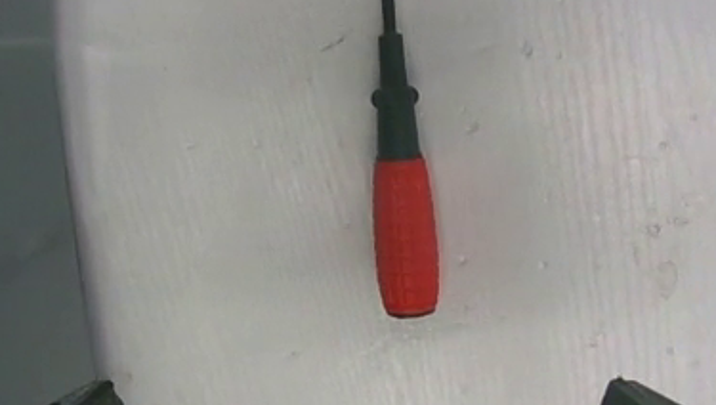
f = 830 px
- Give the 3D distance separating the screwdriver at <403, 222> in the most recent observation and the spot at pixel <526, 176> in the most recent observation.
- About 5.0 cm.
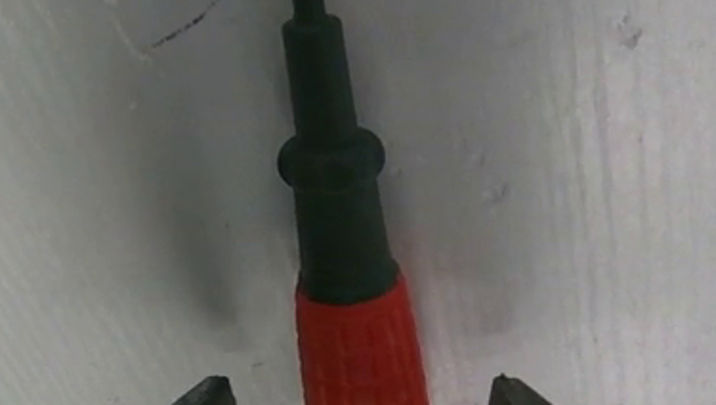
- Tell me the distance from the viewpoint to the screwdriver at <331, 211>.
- About 13.0 cm.
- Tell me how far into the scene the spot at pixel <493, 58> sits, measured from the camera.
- About 13.1 cm.
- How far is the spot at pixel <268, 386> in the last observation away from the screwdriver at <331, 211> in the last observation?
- About 5.0 cm.
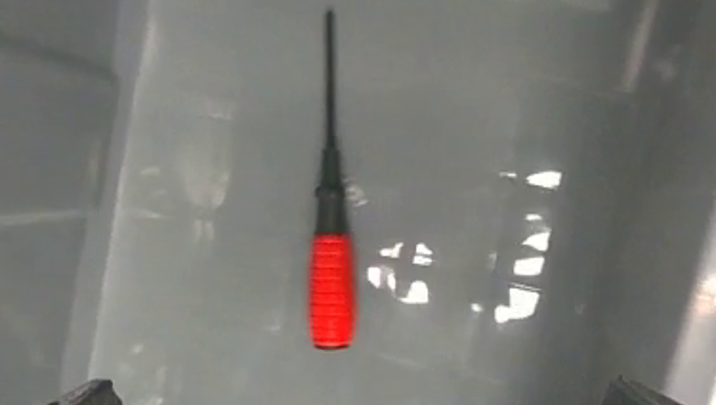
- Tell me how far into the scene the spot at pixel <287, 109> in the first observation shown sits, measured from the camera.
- About 30.7 cm.
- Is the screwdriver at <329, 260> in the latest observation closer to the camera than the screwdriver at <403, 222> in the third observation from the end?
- Nope.
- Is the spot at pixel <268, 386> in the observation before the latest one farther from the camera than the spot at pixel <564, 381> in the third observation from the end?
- Nope.
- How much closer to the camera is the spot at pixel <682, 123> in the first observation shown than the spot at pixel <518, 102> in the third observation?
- 11.7 cm.
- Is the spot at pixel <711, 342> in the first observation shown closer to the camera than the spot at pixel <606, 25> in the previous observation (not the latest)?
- Nope.
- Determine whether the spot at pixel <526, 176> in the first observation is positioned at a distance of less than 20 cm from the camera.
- Nope.
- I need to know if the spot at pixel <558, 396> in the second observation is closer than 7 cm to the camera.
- Nope.
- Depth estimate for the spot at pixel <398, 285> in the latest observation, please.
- About 41.8 cm.
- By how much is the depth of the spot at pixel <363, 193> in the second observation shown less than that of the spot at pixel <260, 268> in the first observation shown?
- 18.8 cm.
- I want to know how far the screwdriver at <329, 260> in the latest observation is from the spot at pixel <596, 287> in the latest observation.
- About 13.4 cm.
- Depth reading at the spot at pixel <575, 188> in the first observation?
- About 30.0 cm.
